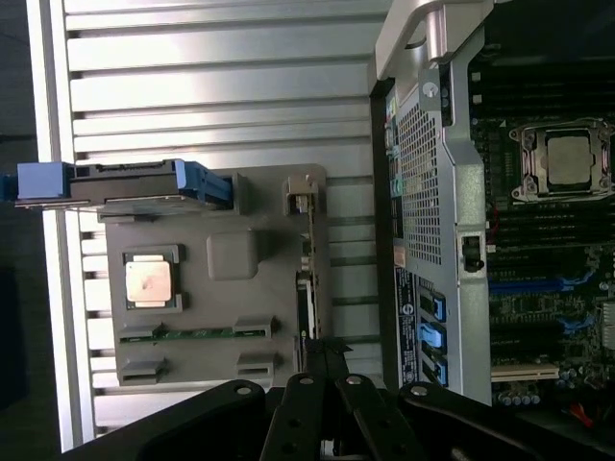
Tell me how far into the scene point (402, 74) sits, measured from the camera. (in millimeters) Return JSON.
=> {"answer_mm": 307}
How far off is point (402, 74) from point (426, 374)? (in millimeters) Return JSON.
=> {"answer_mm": 262}
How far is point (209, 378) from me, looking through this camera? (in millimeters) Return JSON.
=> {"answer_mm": 371}
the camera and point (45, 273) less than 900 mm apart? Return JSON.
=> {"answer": false}
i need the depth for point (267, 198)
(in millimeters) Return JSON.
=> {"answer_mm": 371}
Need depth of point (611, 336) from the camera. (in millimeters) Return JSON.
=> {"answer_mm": 352}
